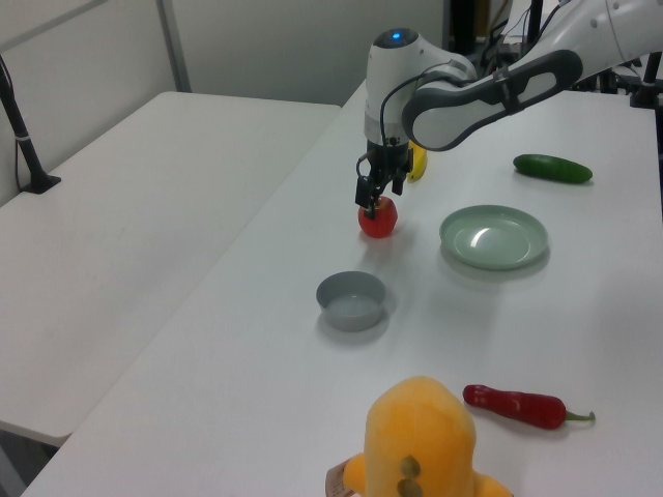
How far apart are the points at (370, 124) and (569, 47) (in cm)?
34.2
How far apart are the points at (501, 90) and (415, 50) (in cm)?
16.2
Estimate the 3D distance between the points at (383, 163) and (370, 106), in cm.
11.1
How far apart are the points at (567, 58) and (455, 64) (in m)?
0.18
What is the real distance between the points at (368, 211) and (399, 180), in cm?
10.1
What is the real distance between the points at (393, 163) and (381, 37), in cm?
22.0
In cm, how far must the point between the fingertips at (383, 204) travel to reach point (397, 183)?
5.0
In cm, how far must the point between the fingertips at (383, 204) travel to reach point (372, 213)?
5.2
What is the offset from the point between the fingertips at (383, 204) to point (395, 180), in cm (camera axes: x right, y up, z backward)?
2.3, 4.7, -0.6
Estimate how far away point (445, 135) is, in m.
0.94
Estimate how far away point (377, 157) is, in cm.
111.4
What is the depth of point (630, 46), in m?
0.84
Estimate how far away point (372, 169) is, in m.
1.14
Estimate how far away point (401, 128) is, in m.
1.06
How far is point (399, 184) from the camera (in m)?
1.24
